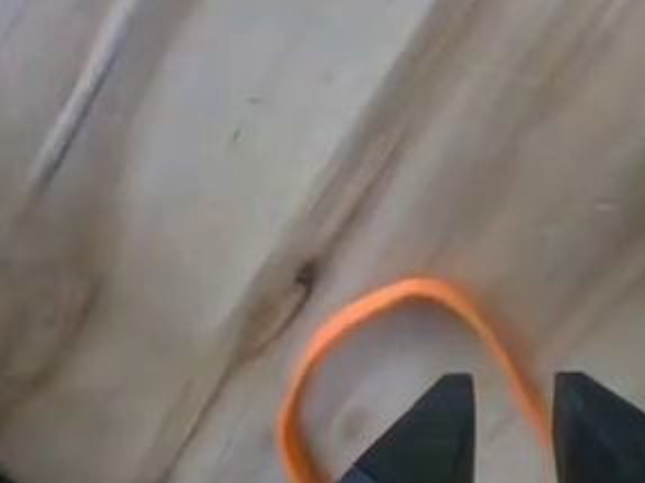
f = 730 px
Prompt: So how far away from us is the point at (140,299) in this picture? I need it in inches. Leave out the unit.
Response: 5.6

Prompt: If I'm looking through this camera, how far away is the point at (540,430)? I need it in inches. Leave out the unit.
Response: 5.0

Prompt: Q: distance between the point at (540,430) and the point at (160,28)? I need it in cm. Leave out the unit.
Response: 9.7

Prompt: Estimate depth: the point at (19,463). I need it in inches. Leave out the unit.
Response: 6.2

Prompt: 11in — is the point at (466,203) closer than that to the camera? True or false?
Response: true

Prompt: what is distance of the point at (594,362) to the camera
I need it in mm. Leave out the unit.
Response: 123

